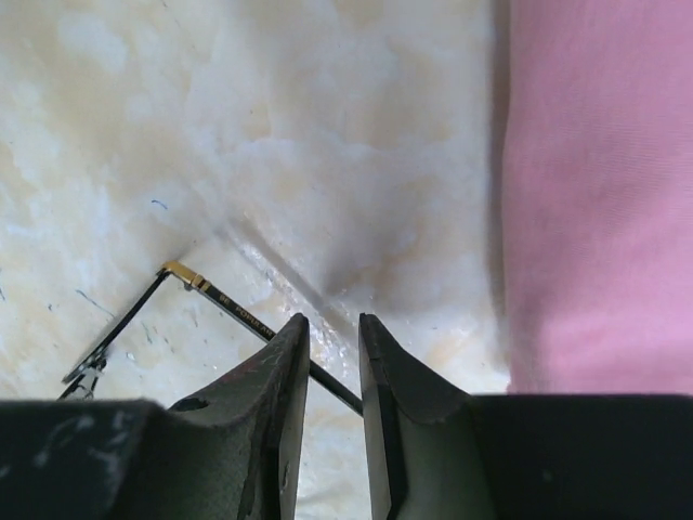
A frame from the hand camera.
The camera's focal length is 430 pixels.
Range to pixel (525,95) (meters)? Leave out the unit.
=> 0.101
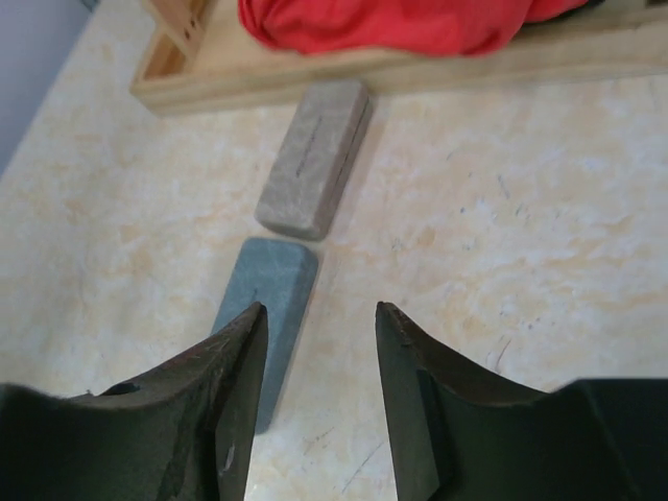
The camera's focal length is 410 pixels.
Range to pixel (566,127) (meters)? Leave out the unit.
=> 0.342
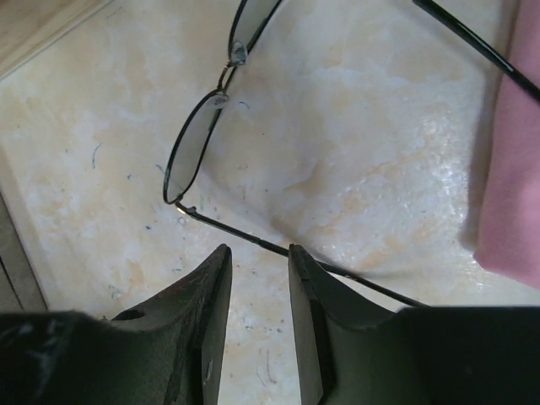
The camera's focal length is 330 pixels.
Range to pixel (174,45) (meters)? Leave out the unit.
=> 0.185
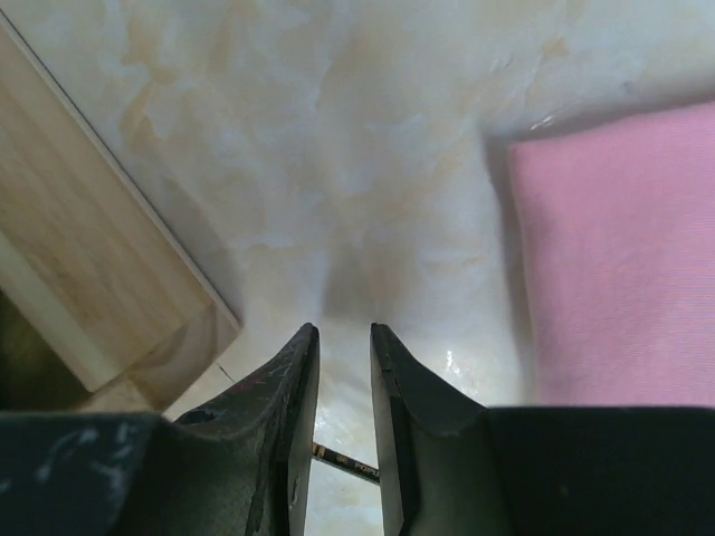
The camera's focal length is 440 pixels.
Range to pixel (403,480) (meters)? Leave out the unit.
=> 0.069
